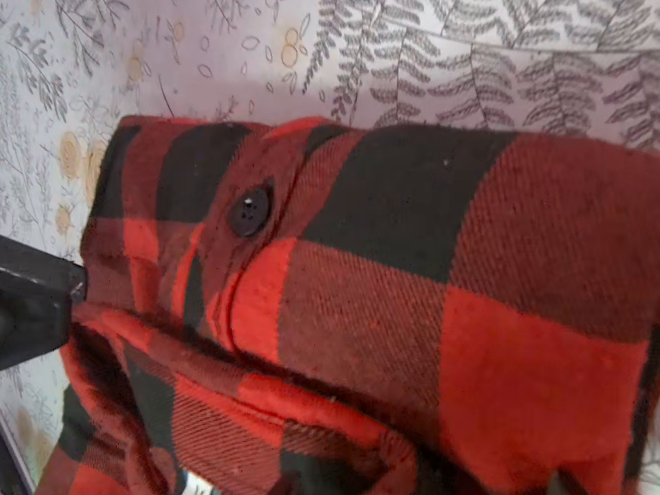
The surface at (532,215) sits 3.0 inches from the camera.
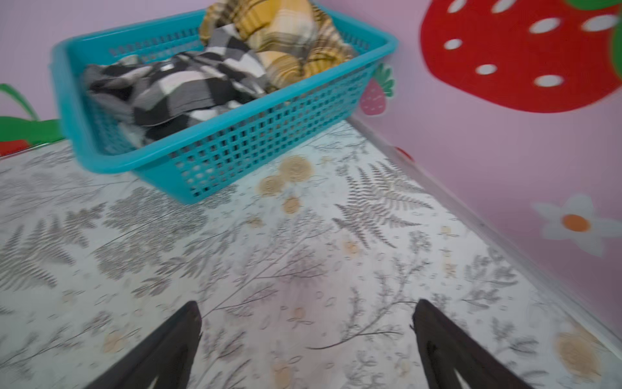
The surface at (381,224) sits 9.7 inches from the camera.
